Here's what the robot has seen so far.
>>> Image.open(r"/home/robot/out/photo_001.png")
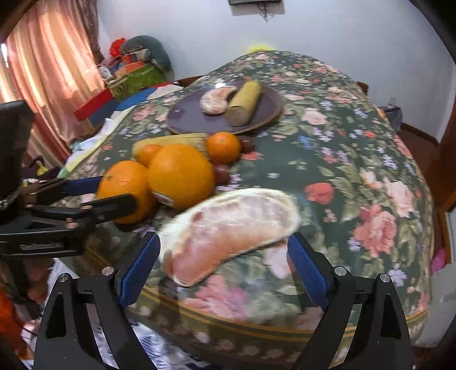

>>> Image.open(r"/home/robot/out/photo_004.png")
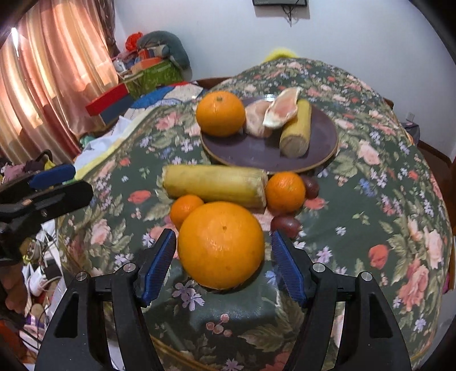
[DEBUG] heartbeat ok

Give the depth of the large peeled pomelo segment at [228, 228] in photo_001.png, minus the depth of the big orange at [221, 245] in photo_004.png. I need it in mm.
25 mm
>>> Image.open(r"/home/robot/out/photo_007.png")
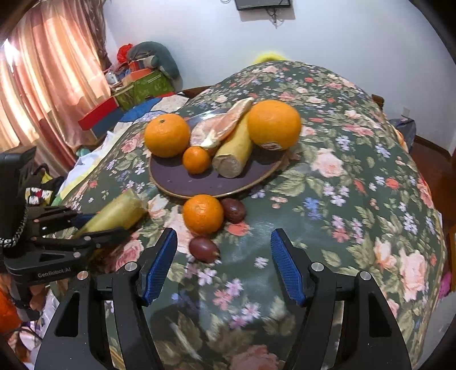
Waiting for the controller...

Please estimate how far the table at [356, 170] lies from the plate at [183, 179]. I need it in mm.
approx. 217 mm
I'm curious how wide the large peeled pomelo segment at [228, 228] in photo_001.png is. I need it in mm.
approx. 49 mm
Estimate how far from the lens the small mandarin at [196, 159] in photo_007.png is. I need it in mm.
approx. 199 mm
